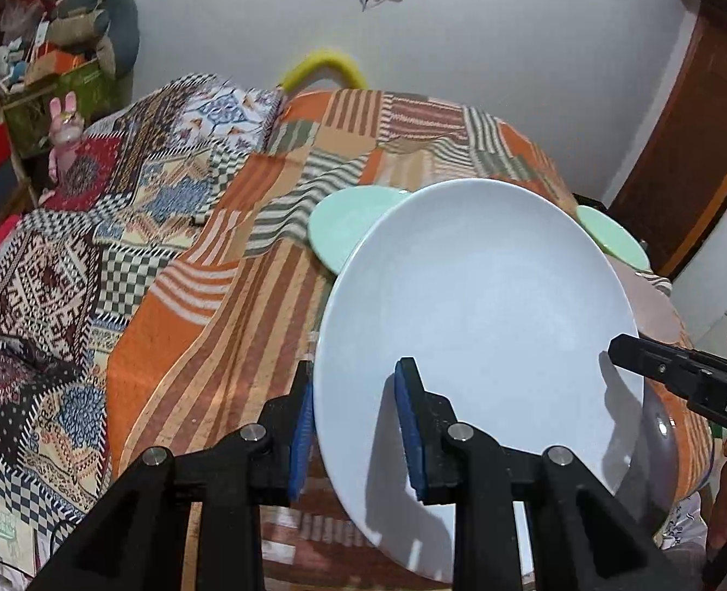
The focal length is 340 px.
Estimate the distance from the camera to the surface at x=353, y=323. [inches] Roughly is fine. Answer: Approximately 5in.
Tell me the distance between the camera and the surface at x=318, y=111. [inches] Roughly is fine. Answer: The depth is 25in.
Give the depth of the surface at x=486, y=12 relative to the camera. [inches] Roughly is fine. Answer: Approximately 40in.
